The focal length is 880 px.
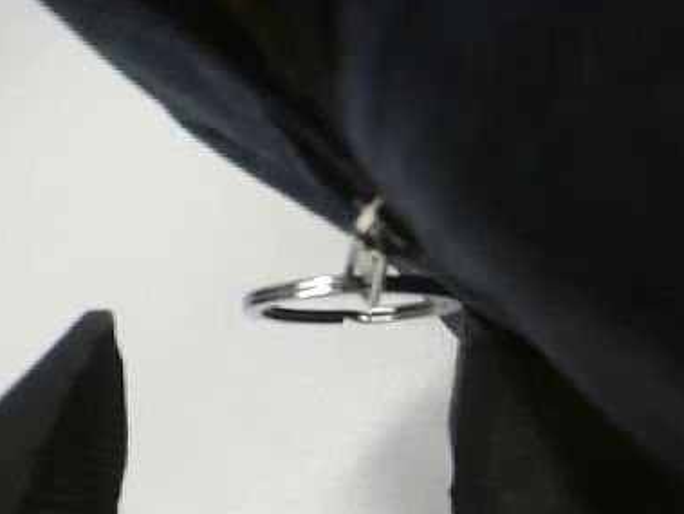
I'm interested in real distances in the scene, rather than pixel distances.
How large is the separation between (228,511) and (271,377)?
0.029m

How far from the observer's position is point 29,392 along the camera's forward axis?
93 mm

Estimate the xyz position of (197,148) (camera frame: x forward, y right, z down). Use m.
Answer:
(0.213, -0.035, -0.026)

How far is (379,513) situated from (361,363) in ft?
0.095

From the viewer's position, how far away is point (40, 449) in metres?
0.083

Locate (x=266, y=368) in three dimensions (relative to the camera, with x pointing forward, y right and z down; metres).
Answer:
(0.194, -0.017, 0.024)

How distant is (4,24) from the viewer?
247mm

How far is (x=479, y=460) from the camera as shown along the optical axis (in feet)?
0.342

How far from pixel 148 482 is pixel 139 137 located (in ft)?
0.272

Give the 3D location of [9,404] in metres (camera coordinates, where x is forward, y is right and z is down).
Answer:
(0.091, -0.034, 0.015)

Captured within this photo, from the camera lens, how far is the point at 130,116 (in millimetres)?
223

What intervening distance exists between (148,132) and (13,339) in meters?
0.062

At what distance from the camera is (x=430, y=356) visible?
0.182 m

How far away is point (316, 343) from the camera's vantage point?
0.191 meters

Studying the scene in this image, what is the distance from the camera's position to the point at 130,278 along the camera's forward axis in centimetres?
21.2

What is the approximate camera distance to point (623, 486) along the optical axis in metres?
0.080

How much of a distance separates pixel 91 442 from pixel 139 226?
4.73 inches
